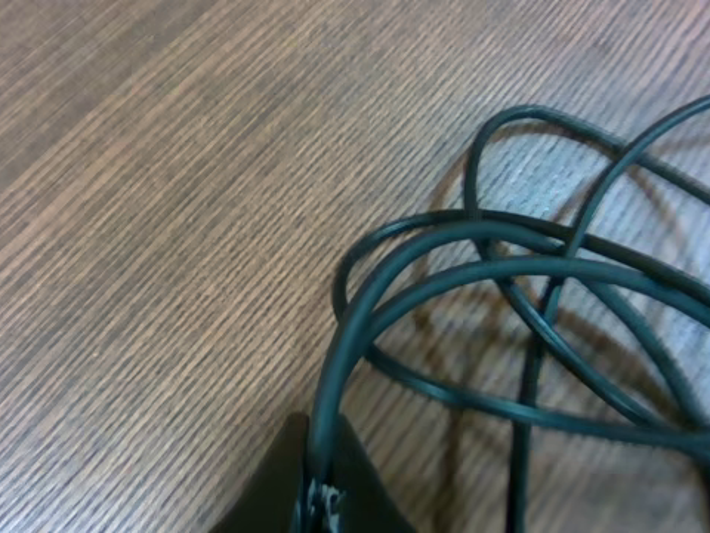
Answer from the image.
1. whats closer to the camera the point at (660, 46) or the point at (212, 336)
point at (212, 336)
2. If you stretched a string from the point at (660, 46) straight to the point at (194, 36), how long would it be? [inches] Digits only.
5.5
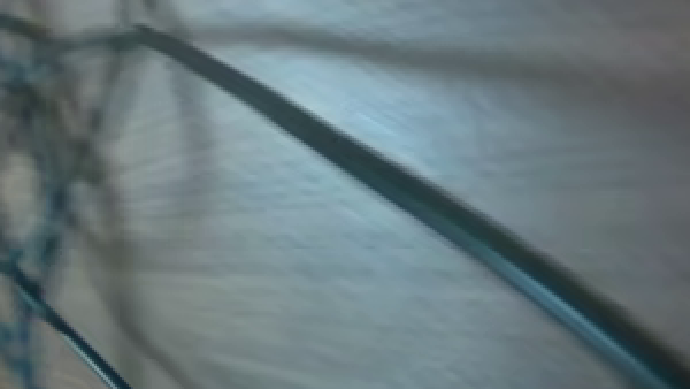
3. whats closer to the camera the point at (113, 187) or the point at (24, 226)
point at (113, 187)
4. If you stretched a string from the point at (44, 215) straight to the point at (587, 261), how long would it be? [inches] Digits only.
5.8
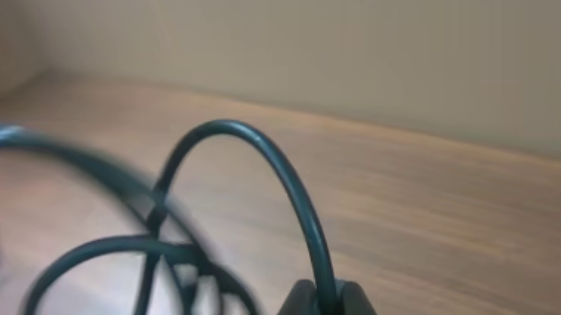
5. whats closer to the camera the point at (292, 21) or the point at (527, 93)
point at (527, 93)
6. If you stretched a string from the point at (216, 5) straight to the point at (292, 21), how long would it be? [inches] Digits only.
5.2
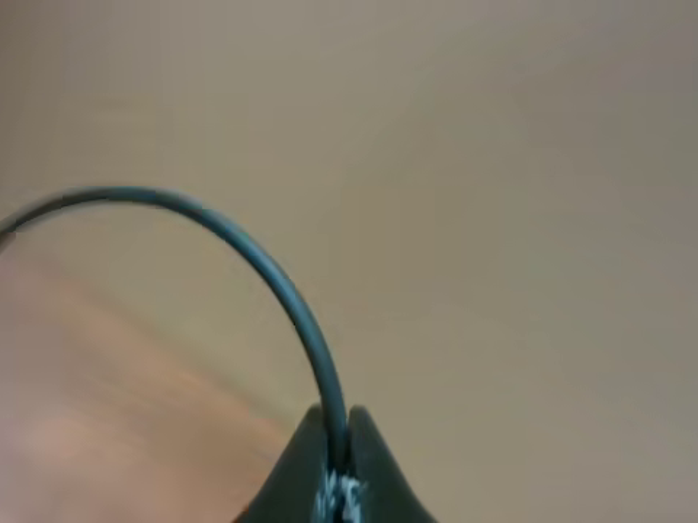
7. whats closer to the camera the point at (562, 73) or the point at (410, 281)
point at (562, 73)
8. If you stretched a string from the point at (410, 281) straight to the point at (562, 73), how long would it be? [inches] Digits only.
10.3
